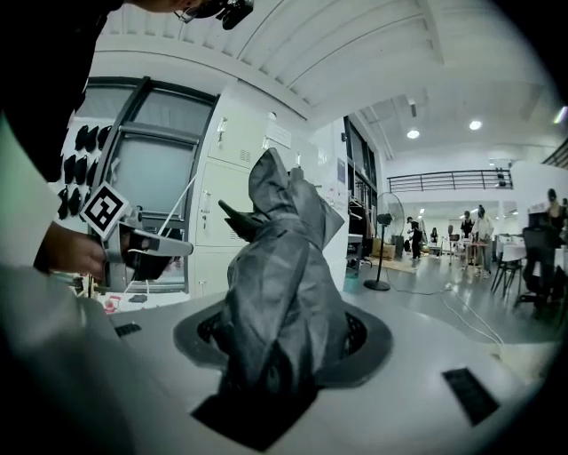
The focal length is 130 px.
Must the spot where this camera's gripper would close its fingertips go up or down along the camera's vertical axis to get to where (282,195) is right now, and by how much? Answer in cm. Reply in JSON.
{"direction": "up", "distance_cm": 7.7}

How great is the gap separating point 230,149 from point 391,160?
716.3cm

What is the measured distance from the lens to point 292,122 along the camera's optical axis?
61.35 inches

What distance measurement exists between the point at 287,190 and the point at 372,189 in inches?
215.65

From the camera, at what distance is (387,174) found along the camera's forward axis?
5087 mm

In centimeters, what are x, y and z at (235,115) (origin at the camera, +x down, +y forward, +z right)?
(-66.6, 65.8, -29.7)

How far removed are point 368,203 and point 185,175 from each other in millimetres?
4987

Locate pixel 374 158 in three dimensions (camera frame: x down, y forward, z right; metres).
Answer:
(-2.885, 4.834, 3.886)

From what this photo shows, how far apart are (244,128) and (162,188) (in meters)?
0.965

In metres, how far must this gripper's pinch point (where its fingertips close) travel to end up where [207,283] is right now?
0.664

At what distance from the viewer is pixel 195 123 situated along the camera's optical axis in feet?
3.753

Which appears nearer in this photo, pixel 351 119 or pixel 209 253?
pixel 209 253

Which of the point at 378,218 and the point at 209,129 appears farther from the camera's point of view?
the point at 378,218

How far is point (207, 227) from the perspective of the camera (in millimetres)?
604

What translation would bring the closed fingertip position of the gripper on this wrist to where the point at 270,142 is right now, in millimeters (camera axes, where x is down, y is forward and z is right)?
(-609, 712, -88)

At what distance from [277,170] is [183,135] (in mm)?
1696

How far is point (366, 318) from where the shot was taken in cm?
6.2

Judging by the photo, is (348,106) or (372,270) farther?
(372,270)

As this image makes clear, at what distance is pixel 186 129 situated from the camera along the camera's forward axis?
1085 millimetres

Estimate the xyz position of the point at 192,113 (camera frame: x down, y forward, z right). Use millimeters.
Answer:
(-1300, 1100, -1071)

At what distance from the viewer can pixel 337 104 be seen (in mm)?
1376

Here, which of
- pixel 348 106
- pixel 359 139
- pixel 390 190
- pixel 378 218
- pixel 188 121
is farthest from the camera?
pixel 390 190

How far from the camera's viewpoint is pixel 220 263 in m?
0.641

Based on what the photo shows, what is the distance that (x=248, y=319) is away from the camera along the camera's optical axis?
5.8cm

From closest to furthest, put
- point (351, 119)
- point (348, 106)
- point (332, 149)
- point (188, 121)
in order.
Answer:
1. point (188, 121)
2. point (348, 106)
3. point (332, 149)
4. point (351, 119)

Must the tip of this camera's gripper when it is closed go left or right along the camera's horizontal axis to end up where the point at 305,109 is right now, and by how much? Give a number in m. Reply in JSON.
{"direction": "right", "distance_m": 0.321}

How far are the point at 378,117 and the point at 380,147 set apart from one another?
67.06 inches
